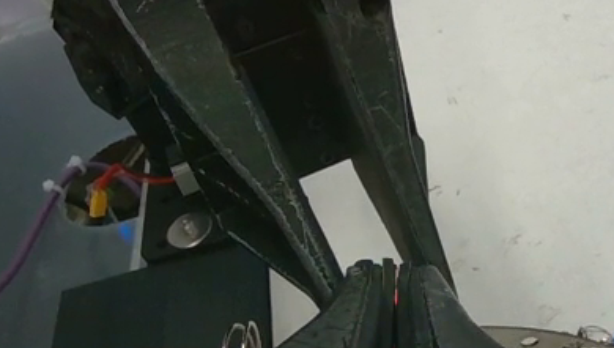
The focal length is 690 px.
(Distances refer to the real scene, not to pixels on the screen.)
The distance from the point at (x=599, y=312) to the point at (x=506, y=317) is 4.7 cm.
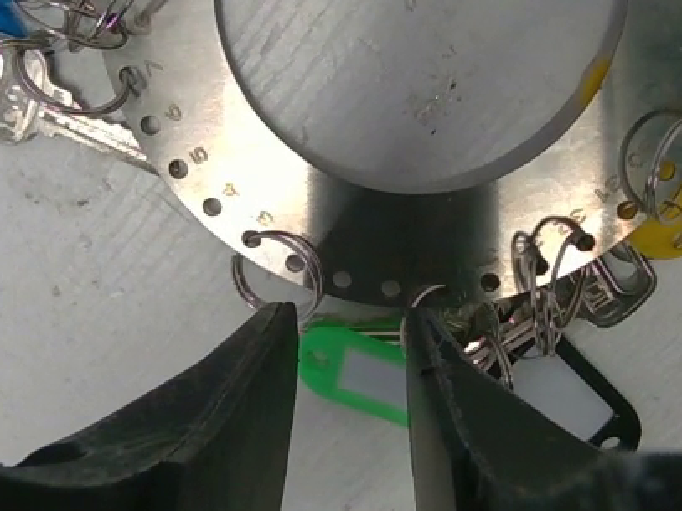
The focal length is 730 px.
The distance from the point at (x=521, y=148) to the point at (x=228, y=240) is 7.0 cm.
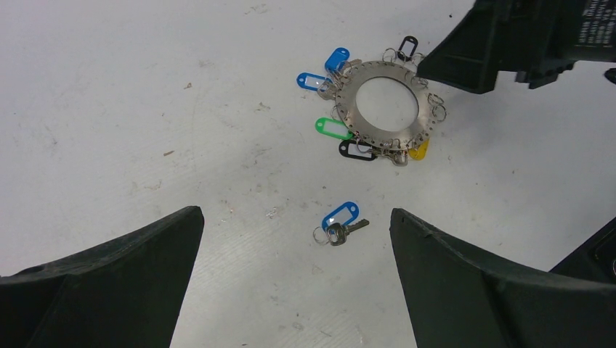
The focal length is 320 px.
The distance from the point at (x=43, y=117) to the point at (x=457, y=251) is 44.7 cm.
